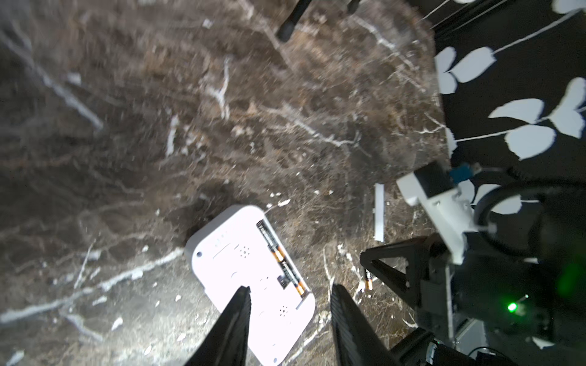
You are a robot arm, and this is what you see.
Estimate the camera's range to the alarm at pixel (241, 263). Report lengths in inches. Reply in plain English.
The z-distance from the camera to the alarm at pixel (241, 263) is 7.3 in.
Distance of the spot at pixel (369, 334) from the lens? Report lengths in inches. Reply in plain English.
The spot at pixel (369, 334) has a depth from the camera of 2.6 in.
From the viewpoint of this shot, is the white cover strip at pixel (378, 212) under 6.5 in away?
no
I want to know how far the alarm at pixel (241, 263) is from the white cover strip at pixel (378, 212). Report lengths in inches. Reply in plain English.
As the crow flies, the alarm at pixel (241, 263) to the white cover strip at pixel (378, 212) is 11.0 in.
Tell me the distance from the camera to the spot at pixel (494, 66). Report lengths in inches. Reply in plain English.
Along the camera's viewing axis, the spot at pixel (494, 66) is 21.7 in out.
